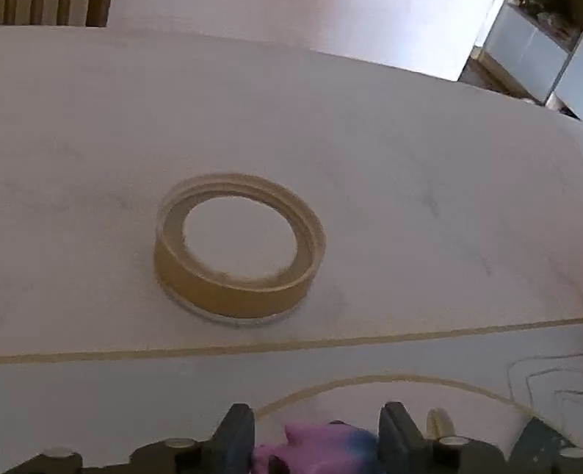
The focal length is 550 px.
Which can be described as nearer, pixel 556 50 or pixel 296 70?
pixel 296 70

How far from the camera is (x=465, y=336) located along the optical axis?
263mm

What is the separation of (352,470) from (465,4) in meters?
1.25

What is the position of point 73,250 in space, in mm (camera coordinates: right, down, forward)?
(-100, 5, 237)

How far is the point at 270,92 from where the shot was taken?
15.19 inches

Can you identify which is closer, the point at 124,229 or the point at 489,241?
the point at 124,229

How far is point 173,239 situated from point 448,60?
119.4cm

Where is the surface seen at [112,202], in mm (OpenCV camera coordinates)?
(-90, -18, 267)

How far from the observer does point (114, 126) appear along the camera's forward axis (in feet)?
1.02

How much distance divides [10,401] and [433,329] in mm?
193

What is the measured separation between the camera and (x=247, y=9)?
1.05 meters

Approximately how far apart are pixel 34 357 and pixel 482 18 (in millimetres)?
1269

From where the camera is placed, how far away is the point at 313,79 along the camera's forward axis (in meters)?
0.42

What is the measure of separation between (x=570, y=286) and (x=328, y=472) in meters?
0.26

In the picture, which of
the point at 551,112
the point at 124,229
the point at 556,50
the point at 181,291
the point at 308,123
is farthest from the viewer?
the point at 556,50

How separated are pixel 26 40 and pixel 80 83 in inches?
3.30

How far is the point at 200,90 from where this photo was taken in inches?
14.31

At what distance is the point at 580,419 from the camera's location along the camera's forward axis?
24.1 centimetres

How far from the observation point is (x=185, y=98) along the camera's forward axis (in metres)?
0.35

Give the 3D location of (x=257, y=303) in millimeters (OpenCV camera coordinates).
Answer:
(-14, 27, 226)

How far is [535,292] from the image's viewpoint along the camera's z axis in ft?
1.00

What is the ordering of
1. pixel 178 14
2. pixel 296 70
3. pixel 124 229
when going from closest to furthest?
pixel 124 229, pixel 296 70, pixel 178 14

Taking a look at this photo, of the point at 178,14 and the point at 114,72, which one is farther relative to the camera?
the point at 178,14
